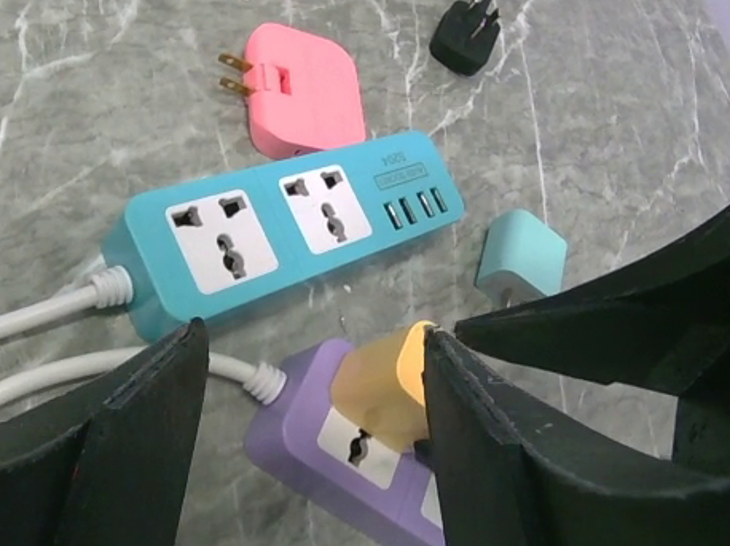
(1) Reading the photo as a north-up map, which of the black plug or the purple power strip seen at (x=396, y=513) would you reach first when walking in from its southern edge?
(A) the purple power strip
(B) the black plug
Solution: (A) the purple power strip
(2) Which of the purple power strip seen at (x=396, y=513) or the teal power strip seen at (x=208, y=245) does not have the other one to its right, from the camera's view?
(A) the purple power strip
(B) the teal power strip
Solution: (A) the purple power strip
(3) If you nudge a selection box from the pink adapter to the black plug on this image using arrow keys, do you press left or right?
(A) left
(B) right
Solution: (B) right
(4) After rotating the picture a whole turn, is the black plug on the left or right of the teal power strip seen at (x=208, y=245)?
(A) right
(B) left
Solution: (A) right
(5) Judging sizes from this photo as if everything were the same distance away, would you overestimate or underestimate the size of the black plug relative to the teal power strip seen at (x=208, y=245)?
(A) underestimate
(B) overestimate
Solution: (A) underestimate
